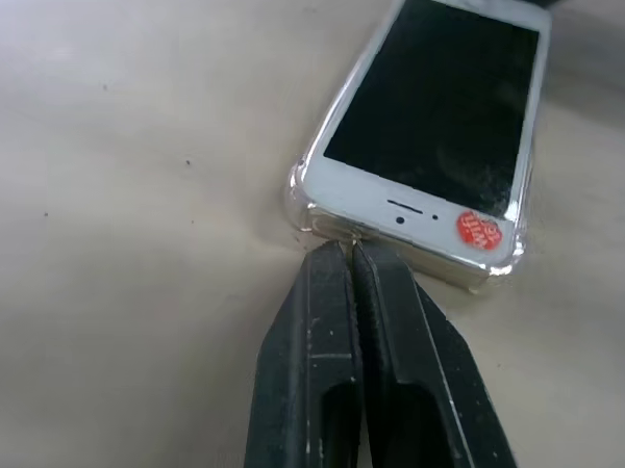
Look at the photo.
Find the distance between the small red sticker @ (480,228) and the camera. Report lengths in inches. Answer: I'd estimate 4 in.
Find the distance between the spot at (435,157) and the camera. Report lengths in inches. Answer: I'd estimate 4 in.
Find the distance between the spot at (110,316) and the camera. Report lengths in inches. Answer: I'd estimate 4 in.
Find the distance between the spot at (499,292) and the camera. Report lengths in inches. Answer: I'd estimate 4 in.
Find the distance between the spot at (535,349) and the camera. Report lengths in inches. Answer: I'd estimate 4 in.
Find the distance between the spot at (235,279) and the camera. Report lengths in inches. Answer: I'd estimate 4 in.
